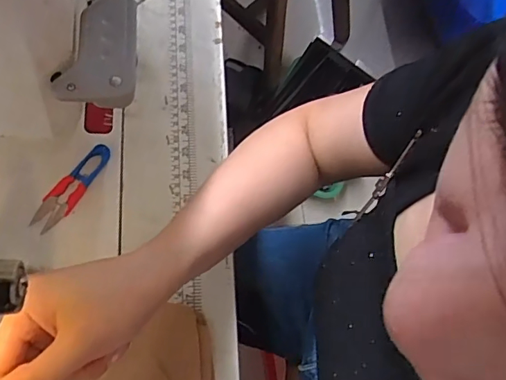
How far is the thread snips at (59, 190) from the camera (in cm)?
48.5
